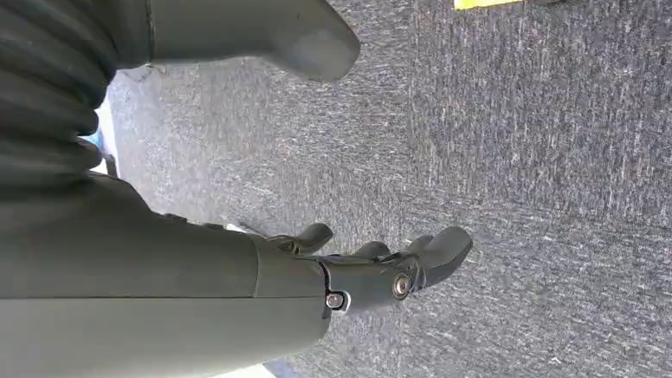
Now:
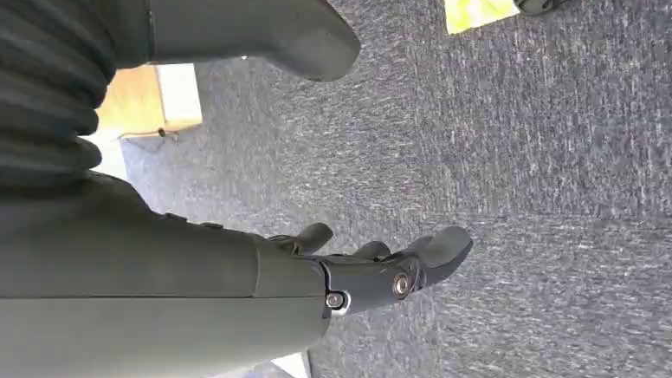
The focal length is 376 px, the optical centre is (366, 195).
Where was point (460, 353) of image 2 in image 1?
[420, 319]
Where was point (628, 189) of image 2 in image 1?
[598, 191]
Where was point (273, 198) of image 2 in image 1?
[258, 147]
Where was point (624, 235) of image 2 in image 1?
[587, 233]
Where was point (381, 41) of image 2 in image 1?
[386, 4]
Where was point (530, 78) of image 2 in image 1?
[527, 68]
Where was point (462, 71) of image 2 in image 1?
[462, 50]
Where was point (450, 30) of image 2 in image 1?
[457, 5]
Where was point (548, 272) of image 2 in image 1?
[512, 257]
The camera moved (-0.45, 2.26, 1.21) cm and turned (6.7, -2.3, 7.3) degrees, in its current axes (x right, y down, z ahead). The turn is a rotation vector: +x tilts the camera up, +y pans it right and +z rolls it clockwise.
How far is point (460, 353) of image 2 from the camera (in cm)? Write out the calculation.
In image 1: (420, 319)
Lens distortion: small
Without the rotation = (420, 319) rotated by (-6.7, 2.3, -7.3) degrees = (457, 362)
Disparity in y = 362 − 353 = 9 px, too small to triangulate
Depth by eye ≈ 83.3 cm
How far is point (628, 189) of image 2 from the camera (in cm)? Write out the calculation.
In image 1: (598, 191)
Lens distortion: small
Without the rotation = (598, 191) rotated by (-6.7, 2.3, -7.3) degrees = (620, 204)
Disparity in y = 204 − 189 = 15 px
Pixels from centre = 204 − 195 = 9 px
Depth = (focal length × move down − pixels from centre × move ahead) ÷ disparity = (376 × 2.26 − 9 × 1.21) ÷ 15 = (849.76 − 10.89) ÷ 15 = 838.87 ÷ 15 = 55.9 cm
